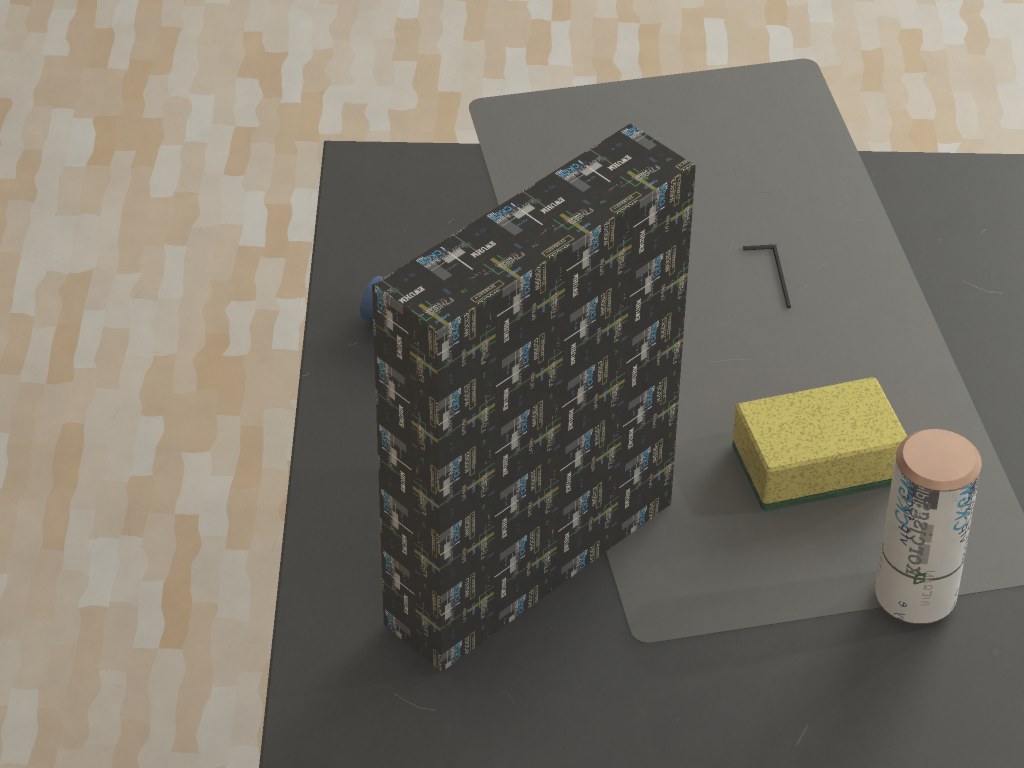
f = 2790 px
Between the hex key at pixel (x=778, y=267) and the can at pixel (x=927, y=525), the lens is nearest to the can.
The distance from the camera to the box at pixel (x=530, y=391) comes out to 1.67 m.
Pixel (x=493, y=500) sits 1.71 m from the camera.
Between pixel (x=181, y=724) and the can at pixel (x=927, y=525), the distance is 1.09 m.
